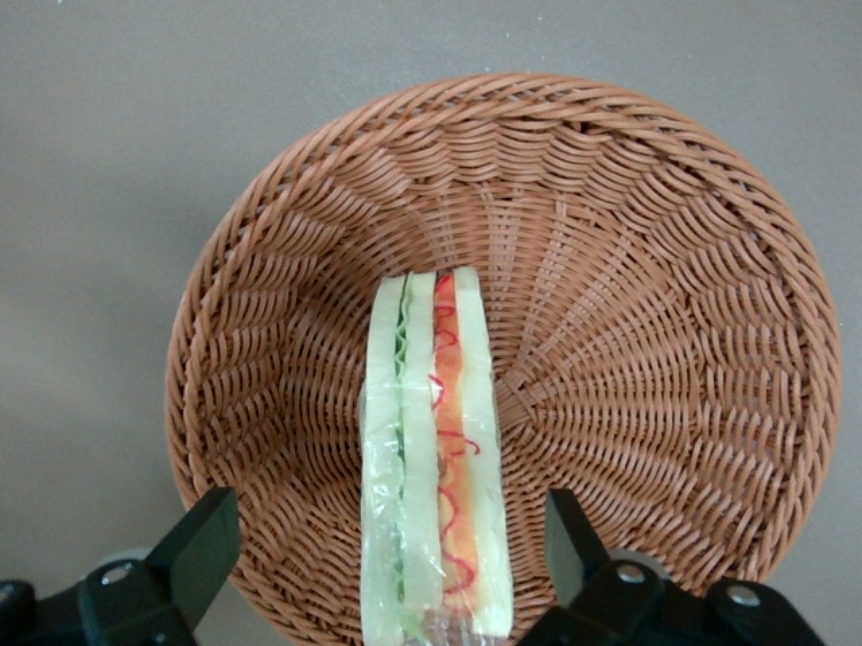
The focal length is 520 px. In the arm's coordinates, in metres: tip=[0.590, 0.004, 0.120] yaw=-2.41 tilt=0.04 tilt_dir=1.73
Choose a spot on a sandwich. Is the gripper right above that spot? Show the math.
Sandwich: pixel (435, 456)
Going straight down, the gripper lands at: (400, 469)
Offset right in the picture ≈ 0.012 m
Offset up in the picture ≈ 0.003 m
Picture right, in the arm's axes = (cos(yaw), sin(yaw)) = (cos(-2.41), sin(-2.41)) = (-0.744, -0.668)
Picture up, in the arm's axes = (-sin(yaw), cos(yaw)) = (0.668, -0.744)
Move = offset right * picture right + offset up * picture up = 0.012 * (-0.744, -0.668) + 0.003 * (0.668, -0.744) = (-0.007, -0.010) m
Target = tip + move = (0.590, 0.004) + (-0.007, -0.010) = (0.583, -0.006) m
Distance to move = sqrt((-0.007)^2 + (-0.010)^2) = 0.012 m
Lined up (within 0.02 m)? 0.012 < 0.02, so yes
